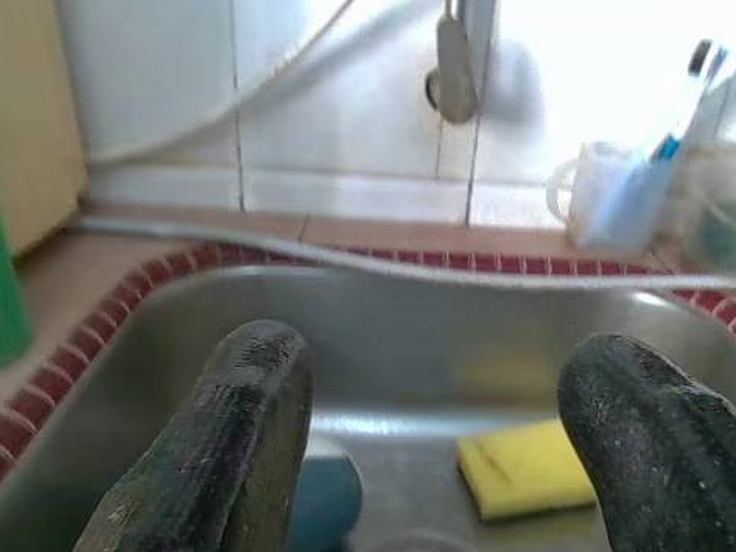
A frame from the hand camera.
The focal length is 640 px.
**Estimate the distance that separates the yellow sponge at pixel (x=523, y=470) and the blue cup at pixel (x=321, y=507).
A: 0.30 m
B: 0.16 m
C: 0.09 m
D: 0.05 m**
B

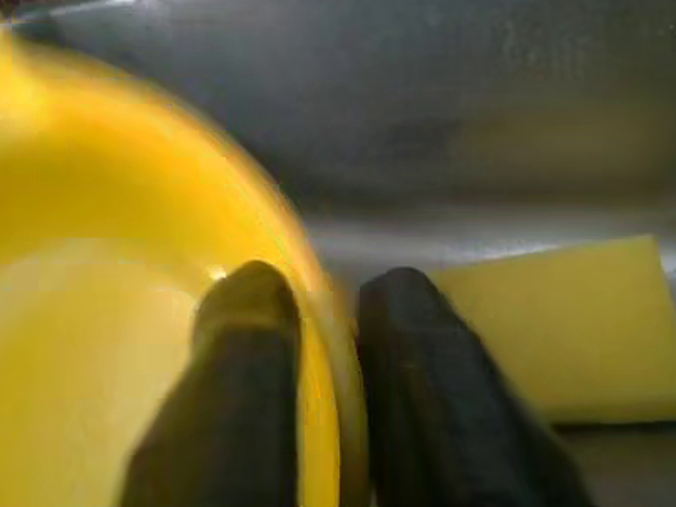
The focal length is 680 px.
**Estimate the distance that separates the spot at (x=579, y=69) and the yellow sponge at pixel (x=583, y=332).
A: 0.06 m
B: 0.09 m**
B

